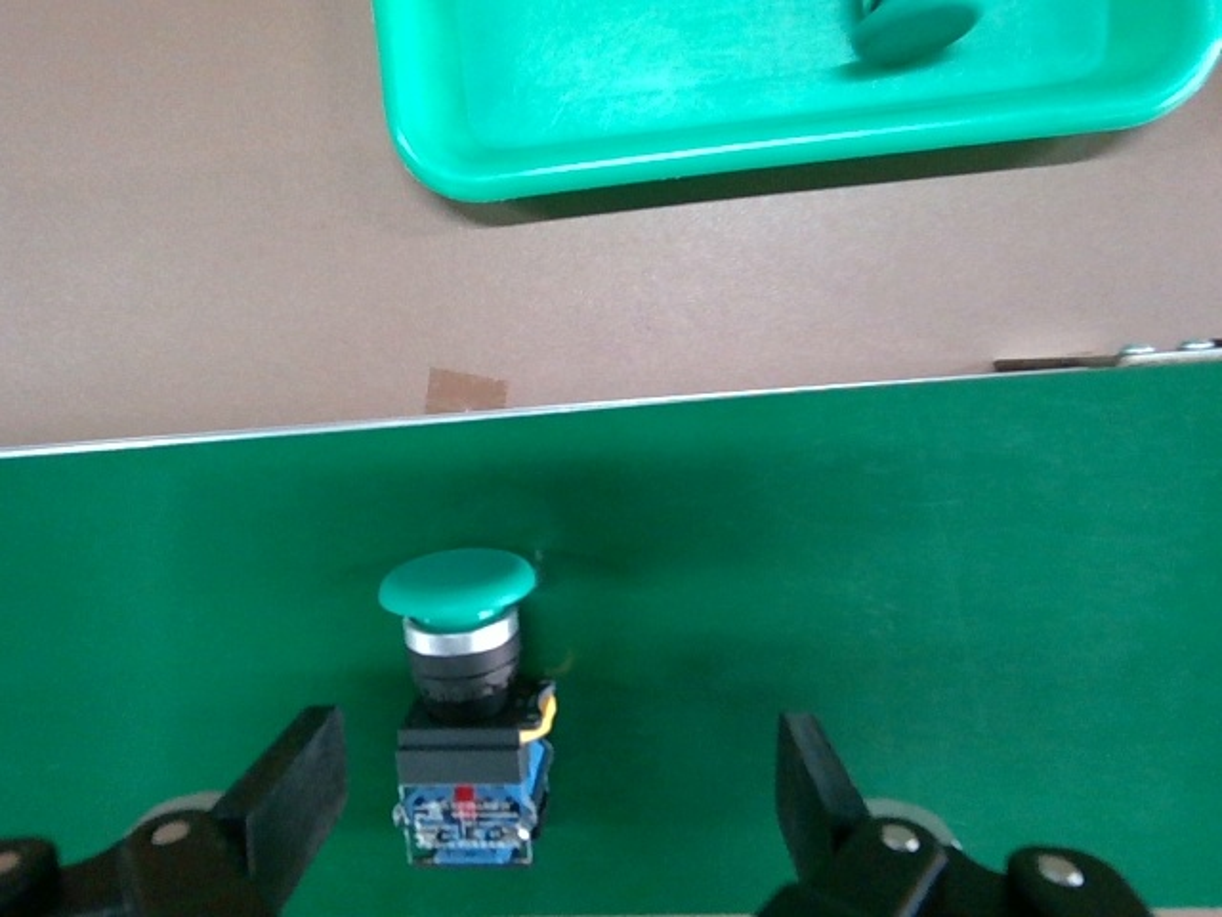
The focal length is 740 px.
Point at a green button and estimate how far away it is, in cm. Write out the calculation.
Pixel: (451, 591)
Edges: (380, 590), (531, 590)
Apparent size = 531 - 380 = 151 px
Real size: about 3.8 cm
Depth = focal length * real size / apparent size = 740 * 3.8 / 151 = 18.6 cm
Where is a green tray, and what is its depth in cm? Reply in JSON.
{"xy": [516, 96], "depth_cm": 25.5}
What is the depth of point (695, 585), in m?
0.201
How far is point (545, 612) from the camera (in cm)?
20.6
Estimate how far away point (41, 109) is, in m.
0.270
